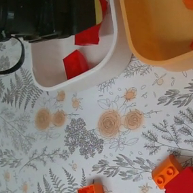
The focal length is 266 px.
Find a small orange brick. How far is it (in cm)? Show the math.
Position in the image: (166, 170)
Opposite edges: (155, 182), (177, 160)
Apparent size = sqrt((177 - 155)^2 + (182 - 160)^2) = 31 px
Real size: about 3.8 cm
Distance = focal length * real size / apparent size = 266 * 3.8 / 31 = 32.6 cm
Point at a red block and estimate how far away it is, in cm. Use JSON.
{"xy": [187, 185], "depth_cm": 29.6}
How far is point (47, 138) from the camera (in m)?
0.471
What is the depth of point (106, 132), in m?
0.403
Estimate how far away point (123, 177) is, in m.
0.378
